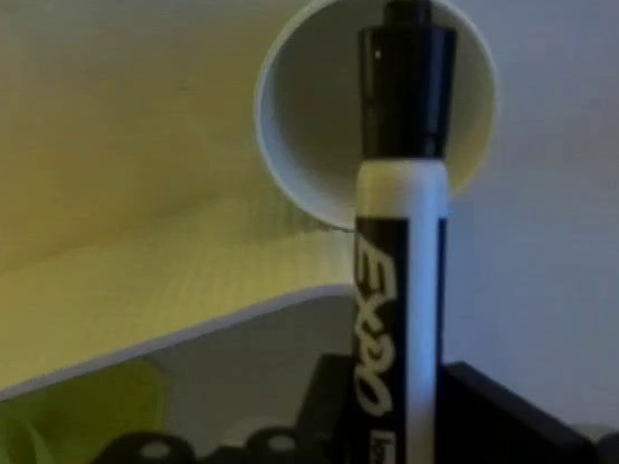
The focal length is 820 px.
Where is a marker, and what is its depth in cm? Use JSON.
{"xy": [407, 47], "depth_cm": 14.0}
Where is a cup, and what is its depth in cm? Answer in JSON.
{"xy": [308, 81], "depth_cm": 30.1}
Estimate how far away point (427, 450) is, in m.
0.150
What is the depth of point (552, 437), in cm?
12.6
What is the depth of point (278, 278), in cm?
25.9
